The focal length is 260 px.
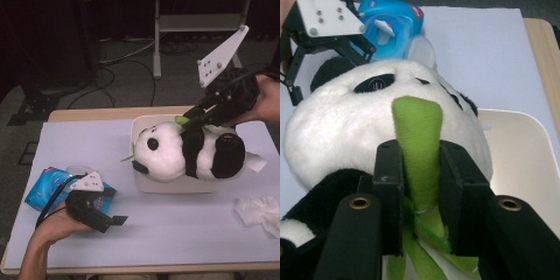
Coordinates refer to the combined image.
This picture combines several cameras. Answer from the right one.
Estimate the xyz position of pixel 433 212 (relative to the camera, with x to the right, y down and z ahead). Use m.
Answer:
(0.005, 0.029, 0.106)

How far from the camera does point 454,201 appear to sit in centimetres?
8.1

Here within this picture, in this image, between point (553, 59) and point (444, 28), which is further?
point (553, 59)

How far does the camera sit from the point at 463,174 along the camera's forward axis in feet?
0.263

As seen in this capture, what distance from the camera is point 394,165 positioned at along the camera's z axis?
0.084m

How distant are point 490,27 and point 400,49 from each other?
10.34 inches

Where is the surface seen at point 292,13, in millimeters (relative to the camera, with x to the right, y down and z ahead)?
(-136, -135, 268)

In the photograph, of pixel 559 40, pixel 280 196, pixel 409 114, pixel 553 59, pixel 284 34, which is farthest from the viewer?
pixel 559 40

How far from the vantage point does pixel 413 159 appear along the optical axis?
97mm

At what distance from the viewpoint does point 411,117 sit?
0.319 ft

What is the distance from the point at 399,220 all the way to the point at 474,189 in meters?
0.023

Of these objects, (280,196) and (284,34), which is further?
(280,196)

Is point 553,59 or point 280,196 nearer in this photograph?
point 280,196

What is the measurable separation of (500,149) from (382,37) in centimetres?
25.4

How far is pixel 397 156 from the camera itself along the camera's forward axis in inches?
3.53

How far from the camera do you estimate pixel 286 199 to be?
0.374 metres

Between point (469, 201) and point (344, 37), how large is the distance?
292mm

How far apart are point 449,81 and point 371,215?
47.2 cm

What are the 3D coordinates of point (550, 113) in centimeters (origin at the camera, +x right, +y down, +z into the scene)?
(25.1, -5.1, 53.6)

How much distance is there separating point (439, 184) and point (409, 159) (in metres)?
0.017

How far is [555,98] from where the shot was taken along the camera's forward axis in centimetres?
58.0

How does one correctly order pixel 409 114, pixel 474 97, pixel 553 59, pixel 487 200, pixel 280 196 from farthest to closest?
pixel 553 59 > pixel 474 97 > pixel 280 196 > pixel 409 114 > pixel 487 200

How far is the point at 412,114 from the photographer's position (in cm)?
9.7
